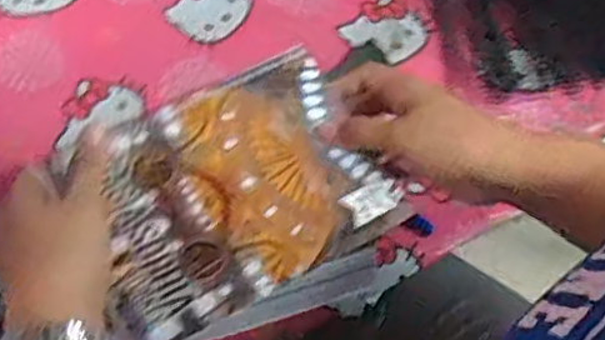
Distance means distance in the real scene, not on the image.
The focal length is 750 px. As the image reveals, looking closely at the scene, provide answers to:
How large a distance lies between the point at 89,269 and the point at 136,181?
0.095 meters

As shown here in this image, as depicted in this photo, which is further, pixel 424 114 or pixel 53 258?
pixel 424 114

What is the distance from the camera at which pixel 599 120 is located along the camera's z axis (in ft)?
2.226

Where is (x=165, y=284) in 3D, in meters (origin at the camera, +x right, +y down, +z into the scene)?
(-0.085, 0.071, 0.462)

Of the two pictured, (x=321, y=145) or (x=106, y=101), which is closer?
(x=321, y=145)

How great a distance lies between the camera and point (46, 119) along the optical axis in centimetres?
64.7

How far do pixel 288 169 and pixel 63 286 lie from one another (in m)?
0.171

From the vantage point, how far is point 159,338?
444 millimetres

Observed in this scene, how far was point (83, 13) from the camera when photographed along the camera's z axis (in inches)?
27.72

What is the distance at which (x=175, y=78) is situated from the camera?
25.78 inches

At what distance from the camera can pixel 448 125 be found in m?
0.469

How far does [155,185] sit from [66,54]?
9.96 inches

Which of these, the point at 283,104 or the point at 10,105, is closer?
the point at 283,104

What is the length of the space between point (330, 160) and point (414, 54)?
24.1cm

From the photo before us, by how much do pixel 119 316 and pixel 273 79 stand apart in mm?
189

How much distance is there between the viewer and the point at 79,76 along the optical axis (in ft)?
2.200

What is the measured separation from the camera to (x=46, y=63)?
2.216ft

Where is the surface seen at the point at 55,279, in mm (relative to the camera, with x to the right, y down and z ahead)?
(-129, 57, 388)

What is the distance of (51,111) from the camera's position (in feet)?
2.143

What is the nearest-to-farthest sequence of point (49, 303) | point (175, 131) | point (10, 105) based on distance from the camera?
point (49, 303), point (175, 131), point (10, 105)

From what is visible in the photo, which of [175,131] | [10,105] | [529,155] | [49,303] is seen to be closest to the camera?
[49,303]

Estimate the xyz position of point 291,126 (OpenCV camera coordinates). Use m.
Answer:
(-0.007, -0.029, 0.511)
